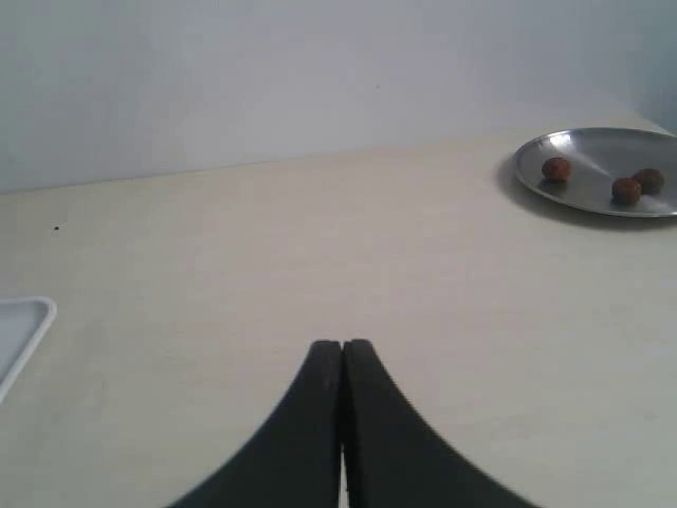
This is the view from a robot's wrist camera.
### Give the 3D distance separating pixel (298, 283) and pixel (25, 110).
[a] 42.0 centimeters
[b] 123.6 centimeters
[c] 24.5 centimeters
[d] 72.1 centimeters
[a]

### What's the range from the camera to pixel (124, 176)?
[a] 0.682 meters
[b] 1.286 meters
[a]

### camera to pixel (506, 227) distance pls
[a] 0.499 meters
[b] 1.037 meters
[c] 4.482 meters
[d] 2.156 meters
[a]

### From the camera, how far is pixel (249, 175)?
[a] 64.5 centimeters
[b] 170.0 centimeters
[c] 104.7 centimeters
[a]

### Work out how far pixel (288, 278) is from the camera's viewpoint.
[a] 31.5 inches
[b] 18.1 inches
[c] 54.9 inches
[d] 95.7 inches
[b]

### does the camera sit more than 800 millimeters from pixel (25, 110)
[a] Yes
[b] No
[b]

